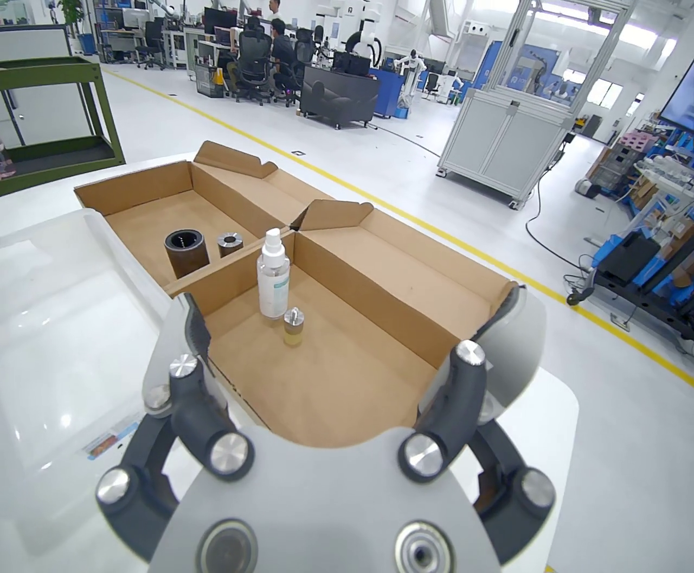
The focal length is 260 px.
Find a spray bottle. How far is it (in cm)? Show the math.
Pixel: (272, 277)
Endpoints: (257, 274), (289, 274)
Span in the image = 289 - 257 = 32 px
True span ≈ 3.9 cm
Depth = focal length · true span / span in the image = 260 · 3.9 / 32 = 31.7 cm
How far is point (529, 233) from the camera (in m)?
2.085
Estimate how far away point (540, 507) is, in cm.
5.6
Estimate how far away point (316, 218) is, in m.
0.439
